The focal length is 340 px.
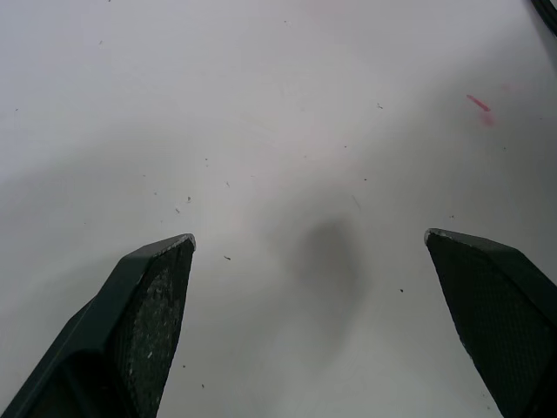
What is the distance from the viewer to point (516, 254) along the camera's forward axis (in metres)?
0.073

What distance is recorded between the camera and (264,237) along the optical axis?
0.138m

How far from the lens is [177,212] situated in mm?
140

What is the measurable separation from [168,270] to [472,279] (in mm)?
71

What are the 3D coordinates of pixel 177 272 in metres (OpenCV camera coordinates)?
(-0.026, 0.016, 0.087)

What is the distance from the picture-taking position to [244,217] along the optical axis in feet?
0.464

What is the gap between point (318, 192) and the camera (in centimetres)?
14.8

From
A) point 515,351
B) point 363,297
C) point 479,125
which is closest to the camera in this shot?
point 515,351

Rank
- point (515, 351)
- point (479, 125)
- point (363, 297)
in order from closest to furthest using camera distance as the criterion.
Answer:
point (515, 351), point (363, 297), point (479, 125)

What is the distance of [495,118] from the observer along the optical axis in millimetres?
171

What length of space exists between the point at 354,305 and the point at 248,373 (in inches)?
1.76

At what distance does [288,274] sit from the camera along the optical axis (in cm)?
13.1

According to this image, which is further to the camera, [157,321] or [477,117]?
[477,117]

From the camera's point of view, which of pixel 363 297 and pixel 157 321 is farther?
pixel 363 297

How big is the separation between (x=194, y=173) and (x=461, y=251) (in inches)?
4.24

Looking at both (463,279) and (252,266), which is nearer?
(463,279)

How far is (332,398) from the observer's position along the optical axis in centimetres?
11.3

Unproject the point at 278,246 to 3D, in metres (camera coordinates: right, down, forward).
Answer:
(0.000, 0.015, 0.137)

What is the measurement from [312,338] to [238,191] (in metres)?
0.066

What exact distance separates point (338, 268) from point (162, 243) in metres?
0.072

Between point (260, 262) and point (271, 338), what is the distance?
0.092 feet

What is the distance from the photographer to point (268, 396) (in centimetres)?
11.2

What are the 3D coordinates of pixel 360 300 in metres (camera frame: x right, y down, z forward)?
(0.030, 0.035, 0.127)
